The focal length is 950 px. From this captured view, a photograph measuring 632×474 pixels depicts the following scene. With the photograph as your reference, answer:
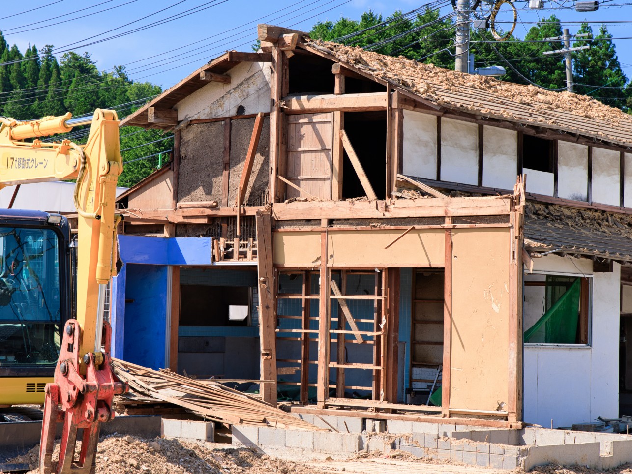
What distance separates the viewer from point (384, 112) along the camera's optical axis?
61.3 feet

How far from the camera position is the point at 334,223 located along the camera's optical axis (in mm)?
17872

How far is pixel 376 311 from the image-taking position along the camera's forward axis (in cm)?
1730

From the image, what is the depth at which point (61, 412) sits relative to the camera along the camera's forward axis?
29.6 feet

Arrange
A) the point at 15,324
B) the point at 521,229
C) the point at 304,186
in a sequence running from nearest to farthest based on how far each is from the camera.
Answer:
the point at 15,324 → the point at 521,229 → the point at 304,186

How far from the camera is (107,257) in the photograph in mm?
9318

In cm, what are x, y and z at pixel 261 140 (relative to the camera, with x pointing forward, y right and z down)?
(1941, -112, -199)

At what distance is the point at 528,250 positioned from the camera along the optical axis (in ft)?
51.2

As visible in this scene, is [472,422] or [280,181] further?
[280,181]

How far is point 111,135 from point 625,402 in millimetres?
16583

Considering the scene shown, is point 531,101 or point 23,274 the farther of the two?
point 531,101

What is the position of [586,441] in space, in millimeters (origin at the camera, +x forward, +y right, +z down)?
(15065, 4257, 3224)

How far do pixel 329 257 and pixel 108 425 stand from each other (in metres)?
7.03

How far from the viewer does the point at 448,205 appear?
647 inches

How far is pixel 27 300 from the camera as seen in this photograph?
11.5 m

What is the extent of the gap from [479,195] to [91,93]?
60.3 meters

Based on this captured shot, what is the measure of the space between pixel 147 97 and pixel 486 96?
60.1m

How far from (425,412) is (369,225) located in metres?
3.51

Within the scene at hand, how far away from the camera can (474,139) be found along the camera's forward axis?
62.5 ft

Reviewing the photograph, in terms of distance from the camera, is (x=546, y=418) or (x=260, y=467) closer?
(x=260, y=467)

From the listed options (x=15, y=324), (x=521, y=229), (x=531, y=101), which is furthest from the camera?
(x=531, y=101)

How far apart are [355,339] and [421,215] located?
10.7ft

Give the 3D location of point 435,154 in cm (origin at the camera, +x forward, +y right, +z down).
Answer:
(1838, 231, -160)
